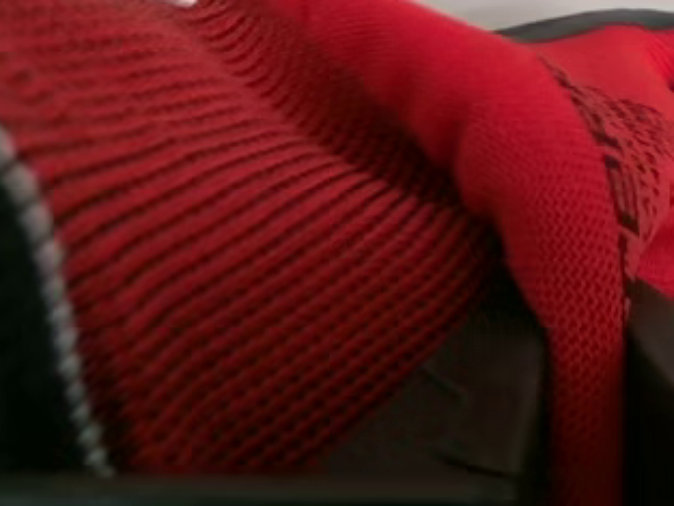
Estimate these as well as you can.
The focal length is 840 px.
larger camera distance the surface at (498, 7) or the surface at (541, 235): the surface at (498, 7)
depth to the surface at (593, 332): 84 millimetres
the surface at (517, 386) depth: 71 millimetres
the surface at (619, 388) depth estimate: 83 millimetres
estimated depth of the surface at (492, 285): 100 millimetres
depth reading for the surface at (586, 414): 85 millimetres
3D distance between the surface at (498, 7) and the surface at (541, 235): 251 millimetres
